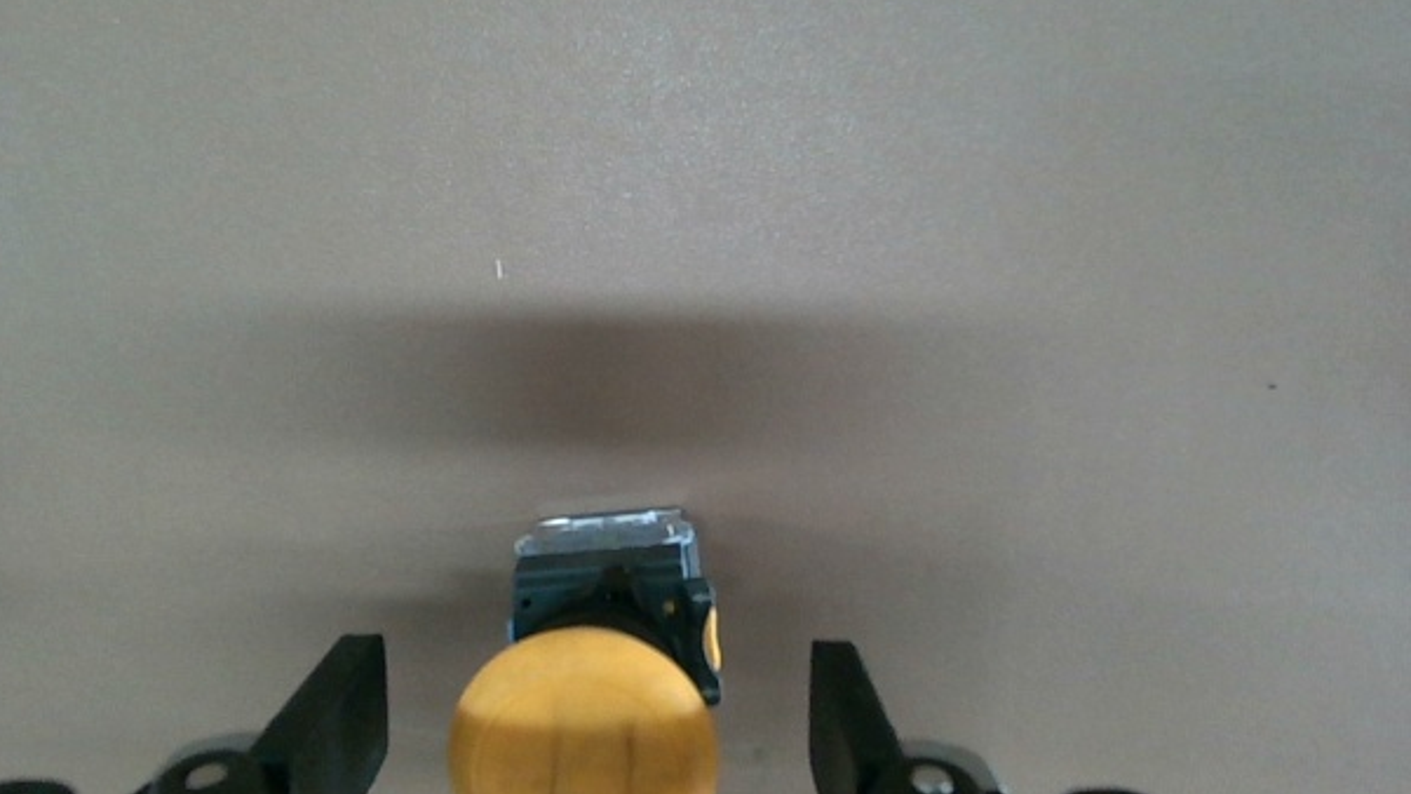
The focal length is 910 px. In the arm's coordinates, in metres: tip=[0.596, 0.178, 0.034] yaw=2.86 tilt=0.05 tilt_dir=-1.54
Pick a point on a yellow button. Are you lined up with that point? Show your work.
Yellow button: pixel (585, 757)
Spot straight below the gripper: (605, 677)
Error right in the image: about 0.000 m
Error up in the image: about 0.006 m (measured in the arm's xy plane; from this camera angle, the point appears below the landing spot)
Image right, in the arm's axes = (cos(yaw), sin(yaw)) = (cos(2.86), sin(2.86)) = (-0.961, 0.278)
Image up, in the arm's axes = (-sin(yaw), cos(yaw)) = (-0.278, -0.961)
Move = error right * image right + error up * image up = 0.000 * (-0.961, 0.278) + 0.006 * (-0.278, -0.961) = (-0.002, -0.006) m
Goal = tip + move = (0.596, 0.178) + (-0.002, -0.006) = (0.594, 0.172) m
Distance to move = sqrt((-0.002)^2 + (-0.006)^2) = 0.006 m
Lined up (within 0.02 m)? 0.006 < 0.02, so yes
